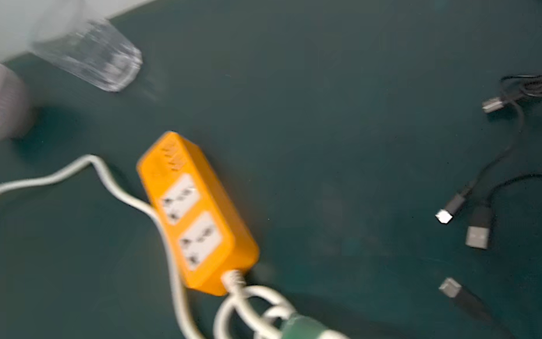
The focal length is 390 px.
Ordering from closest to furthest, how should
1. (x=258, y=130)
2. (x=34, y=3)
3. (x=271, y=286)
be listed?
(x=271, y=286)
(x=258, y=130)
(x=34, y=3)

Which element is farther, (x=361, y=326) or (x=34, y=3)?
(x=34, y=3)

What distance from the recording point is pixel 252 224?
0.360 meters

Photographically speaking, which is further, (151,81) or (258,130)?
(151,81)

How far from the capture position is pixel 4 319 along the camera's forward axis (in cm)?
50.9

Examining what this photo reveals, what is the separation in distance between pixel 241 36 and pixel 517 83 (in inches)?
12.81

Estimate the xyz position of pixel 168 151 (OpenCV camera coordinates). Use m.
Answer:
(-0.094, -0.018, 0.415)

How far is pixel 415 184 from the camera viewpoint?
283mm

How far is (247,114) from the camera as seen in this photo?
0.425 meters

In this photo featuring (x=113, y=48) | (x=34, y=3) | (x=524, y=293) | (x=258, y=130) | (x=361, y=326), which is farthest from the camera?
(x=34, y=3)

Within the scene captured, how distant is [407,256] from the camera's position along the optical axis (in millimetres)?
266

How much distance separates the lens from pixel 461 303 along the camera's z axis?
23.3 cm

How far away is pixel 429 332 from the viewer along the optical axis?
240 mm

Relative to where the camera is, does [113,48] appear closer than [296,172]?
No

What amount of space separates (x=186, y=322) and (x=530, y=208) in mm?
277

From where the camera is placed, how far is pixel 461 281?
23.9cm

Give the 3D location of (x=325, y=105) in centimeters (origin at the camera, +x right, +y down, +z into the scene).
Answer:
(5.4, -5.7, 36.7)

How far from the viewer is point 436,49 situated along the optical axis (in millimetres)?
319

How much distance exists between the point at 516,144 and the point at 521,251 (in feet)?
0.236

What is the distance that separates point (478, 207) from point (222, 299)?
0.713 feet

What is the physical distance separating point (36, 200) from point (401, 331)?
51.1cm

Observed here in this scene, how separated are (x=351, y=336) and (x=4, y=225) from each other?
0.517m

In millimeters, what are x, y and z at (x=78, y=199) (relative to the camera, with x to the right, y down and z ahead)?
(-220, 32, 532)
